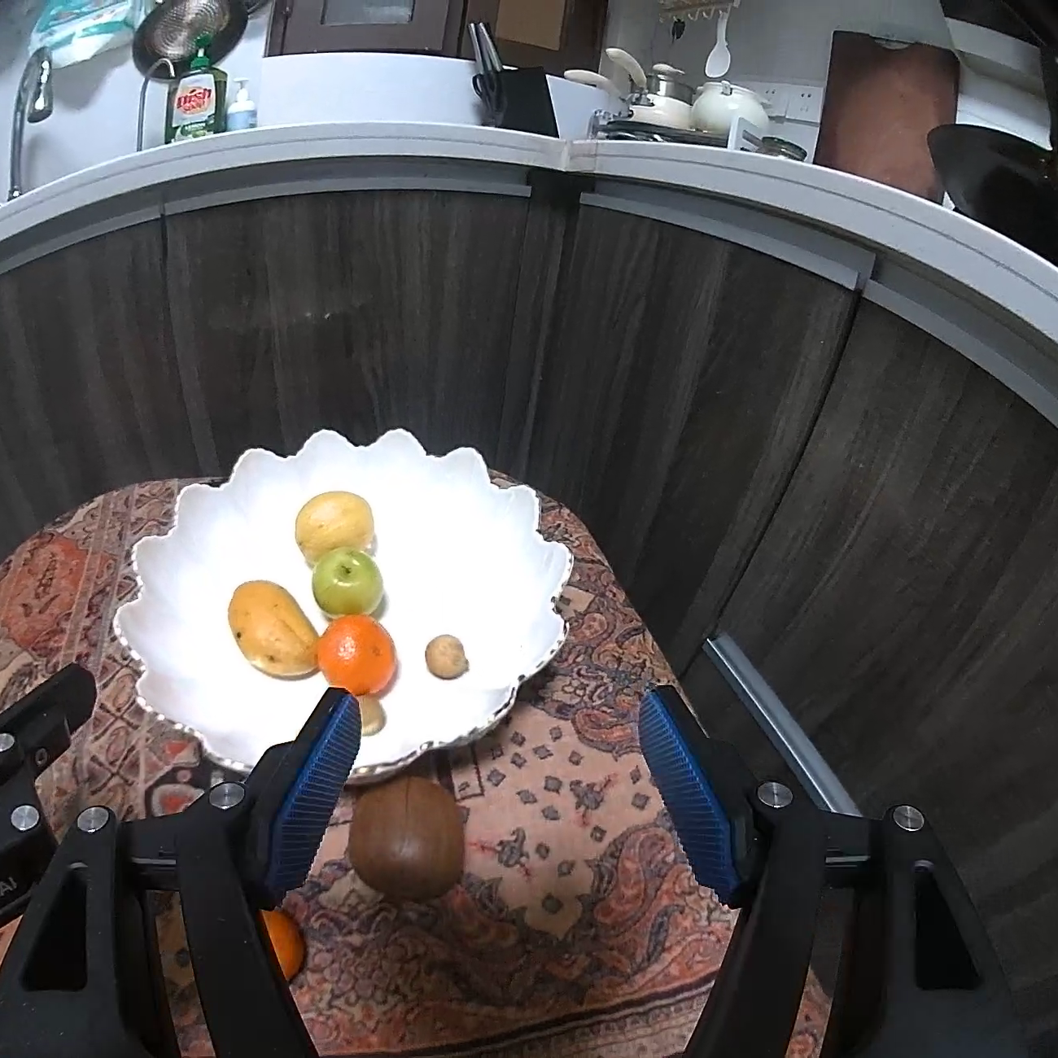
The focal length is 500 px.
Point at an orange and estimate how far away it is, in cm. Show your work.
Position in the image: (358, 655)
Endpoints: (316, 654), (395, 654)
Span in the image = 395 - 316 = 79 px
Physical span ≈ 4.5 cm
Distance from the camera = focal length * physical span / span in the image = 500 * 4.5 / 79 = 28.5 cm
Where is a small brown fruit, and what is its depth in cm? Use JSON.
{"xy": [408, 828], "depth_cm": 19.7}
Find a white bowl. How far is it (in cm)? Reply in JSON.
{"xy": [466, 563], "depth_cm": 36.2}
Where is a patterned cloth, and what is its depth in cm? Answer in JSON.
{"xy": [579, 938], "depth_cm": 19.5}
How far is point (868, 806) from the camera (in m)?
0.281
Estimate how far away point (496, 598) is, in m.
0.336
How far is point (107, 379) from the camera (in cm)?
39.9
